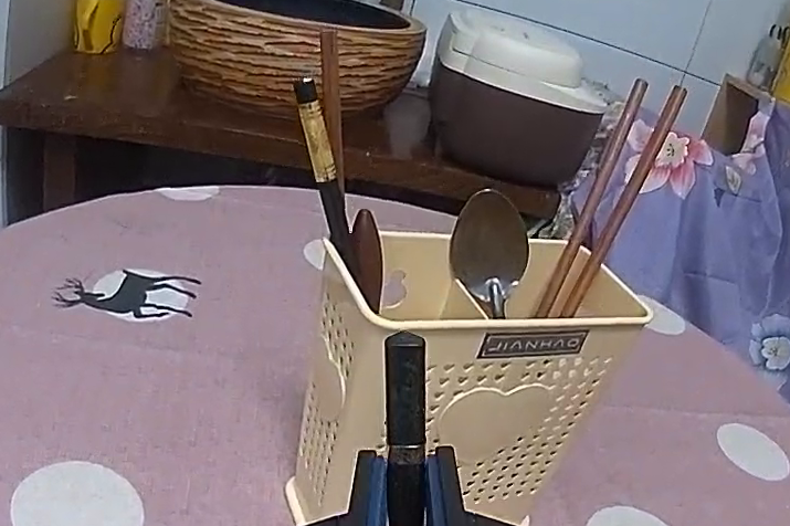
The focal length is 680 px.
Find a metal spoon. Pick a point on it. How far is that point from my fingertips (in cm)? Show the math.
Where the fingertips would meet: pixel (405, 472), depth ~ 13.1 cm
Metal spoon: pixel (488, 246), depth ~ 31.3 cm
Forward = object depth - fingertip depth = 31.3 - 13.1 = 18.2 cm
Right of the fingertips ~ 3.9 cm
Down from the fingertips ~ -5.7 cm
Straight-line distance = sqrt(forward**2 + right**2 + down**2) = sqrt(18.2**2 + 3.9**2 + (-5.7)**2) = 19.5 cm
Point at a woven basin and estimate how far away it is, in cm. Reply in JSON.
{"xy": [295, 48], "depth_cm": 79.4}
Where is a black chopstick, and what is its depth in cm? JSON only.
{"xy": [402, 396], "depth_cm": 11.7}
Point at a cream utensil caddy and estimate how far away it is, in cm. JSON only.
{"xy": [494, 407], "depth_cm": 28.5}
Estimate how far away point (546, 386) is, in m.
0.29
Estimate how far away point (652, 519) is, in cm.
40.0
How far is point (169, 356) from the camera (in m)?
0.42
